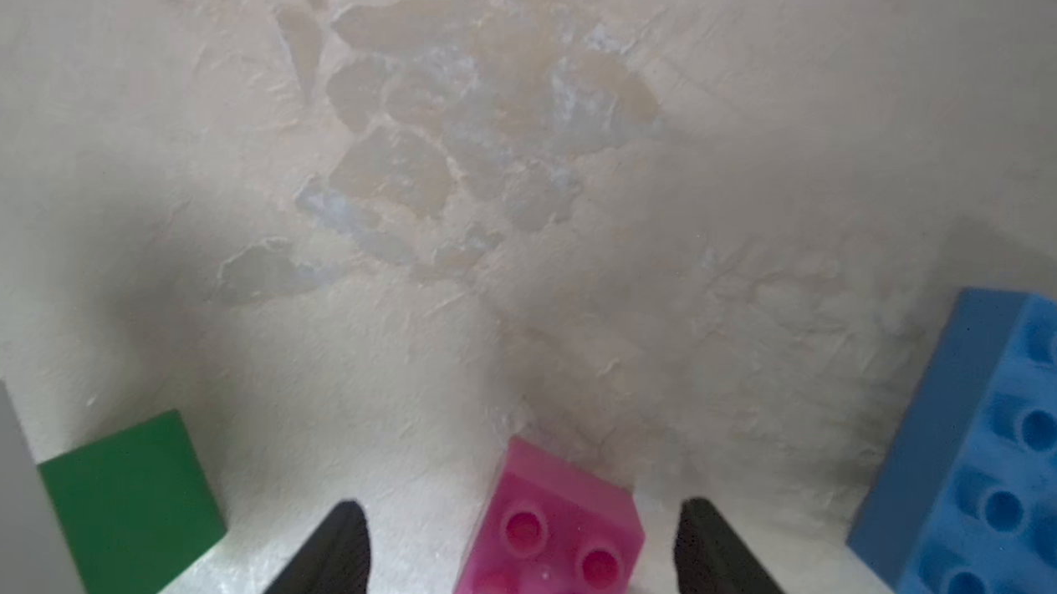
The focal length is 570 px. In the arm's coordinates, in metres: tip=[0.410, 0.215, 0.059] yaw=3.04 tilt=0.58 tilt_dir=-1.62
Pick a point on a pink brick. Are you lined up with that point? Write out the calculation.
Pink brick: at (548, 578)
Where the gripper would land: (529, 495)
Offset right in the image ≈ 0.005 m
Offset up in the image ≈ -0.016 m
Image right, in the arm's axes = (cos(yaw), sin(yaw)) = (cos(3.04), sin(3.04)) = (-0.995, 0.101)
Image up, in the arm's axes = (-sin(yaw), cos(yaw)) = (-0.101, -0.995)
Move = offset right × image right + offset up × image up = 0.005 × (-0.995, 0.101) + (-0.016) × (-0.101, -0.995) = (-0.003, 0.016) m
New position = tip + move = (0.410, 0.215) + (-0.003, 0.016) = (0.407, 0.231) m
Length of the move = √((-0.003)² + 0.016²) = 0.016 m
Lined up (within 0.02 m)? 0.016 < 0.02, so yes
